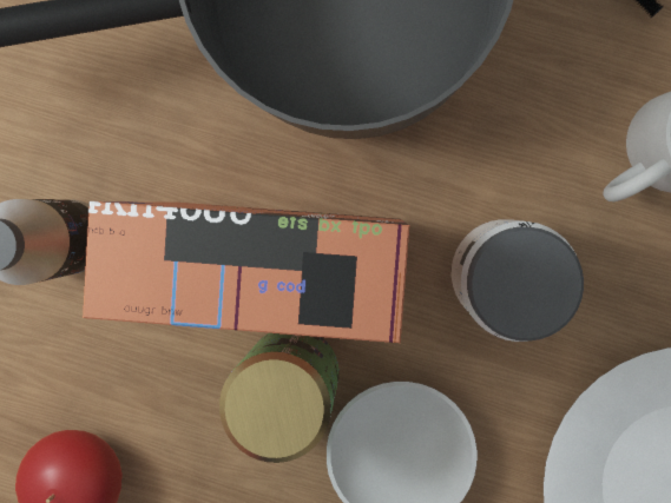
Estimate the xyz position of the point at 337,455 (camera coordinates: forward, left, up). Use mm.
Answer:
(652, -2, -142)

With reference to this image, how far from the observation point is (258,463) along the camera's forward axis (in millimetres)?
673

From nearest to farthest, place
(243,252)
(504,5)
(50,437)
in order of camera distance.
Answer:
(243,252)
(504,5)
(50,437)

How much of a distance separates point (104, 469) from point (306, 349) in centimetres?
16.8

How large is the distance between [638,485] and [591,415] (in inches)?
2.51

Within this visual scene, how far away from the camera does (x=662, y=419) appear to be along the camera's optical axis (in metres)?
0.654

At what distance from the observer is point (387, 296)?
456mm

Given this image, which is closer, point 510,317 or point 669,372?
point 510,317

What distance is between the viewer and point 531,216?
655mm

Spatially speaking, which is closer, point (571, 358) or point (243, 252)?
point (243, 252)

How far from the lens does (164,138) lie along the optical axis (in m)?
0.664

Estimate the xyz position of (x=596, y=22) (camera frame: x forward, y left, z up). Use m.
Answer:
(0.646, -0.181, 0.159)

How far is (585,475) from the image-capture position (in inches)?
25.71

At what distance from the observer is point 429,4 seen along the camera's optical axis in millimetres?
647

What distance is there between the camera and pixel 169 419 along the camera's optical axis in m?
0.674

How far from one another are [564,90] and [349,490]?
1.039 ft

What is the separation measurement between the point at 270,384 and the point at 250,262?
11.4 cm
